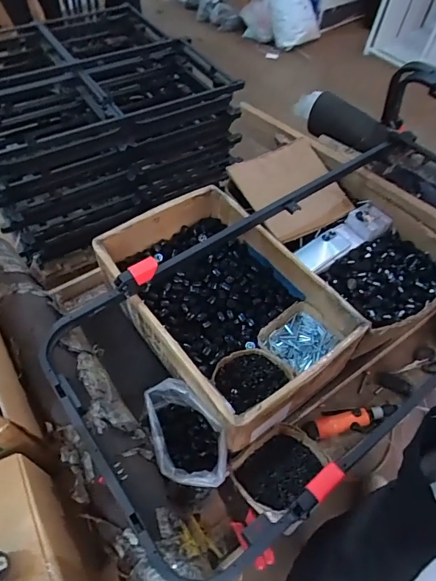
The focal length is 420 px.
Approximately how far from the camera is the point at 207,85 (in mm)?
1943

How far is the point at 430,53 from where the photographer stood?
7.249 ft

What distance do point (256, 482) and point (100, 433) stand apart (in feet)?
1.021

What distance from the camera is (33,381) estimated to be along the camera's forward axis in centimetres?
70.9

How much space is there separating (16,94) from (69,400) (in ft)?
5.386

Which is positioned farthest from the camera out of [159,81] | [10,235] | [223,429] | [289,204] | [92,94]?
[159,81]

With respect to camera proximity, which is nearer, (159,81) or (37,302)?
(37,302)

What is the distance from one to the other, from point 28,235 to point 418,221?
4.399 ft

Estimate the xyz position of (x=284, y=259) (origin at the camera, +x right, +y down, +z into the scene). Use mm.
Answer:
(151, -71, 946)

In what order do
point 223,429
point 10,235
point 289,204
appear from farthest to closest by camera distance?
point 10,235
point 289,204
point 223,429

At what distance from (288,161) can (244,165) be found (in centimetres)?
12.2

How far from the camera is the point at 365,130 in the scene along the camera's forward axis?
127.9 cm

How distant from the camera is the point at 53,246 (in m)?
1.663

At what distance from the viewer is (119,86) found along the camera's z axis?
2064 millimetres

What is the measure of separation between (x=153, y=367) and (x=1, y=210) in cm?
99.7

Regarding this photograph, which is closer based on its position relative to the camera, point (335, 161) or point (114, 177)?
point (335, 161)

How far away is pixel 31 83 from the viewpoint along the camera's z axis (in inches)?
70.68

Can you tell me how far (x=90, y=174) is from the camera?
1.642 m

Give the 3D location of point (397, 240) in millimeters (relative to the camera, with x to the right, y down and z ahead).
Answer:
(456, -128, 1060)

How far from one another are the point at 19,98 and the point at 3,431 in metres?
1.685

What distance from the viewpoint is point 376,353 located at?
0.957 metres

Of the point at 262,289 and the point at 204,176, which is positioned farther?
the point at 204,176

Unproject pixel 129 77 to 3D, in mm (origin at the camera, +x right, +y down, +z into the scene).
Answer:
(-433, -1044, 2041)
